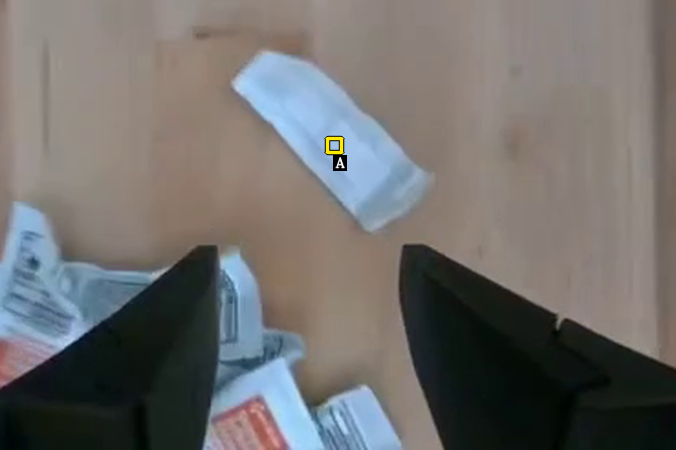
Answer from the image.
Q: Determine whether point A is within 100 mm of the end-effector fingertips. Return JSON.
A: {"value": true}
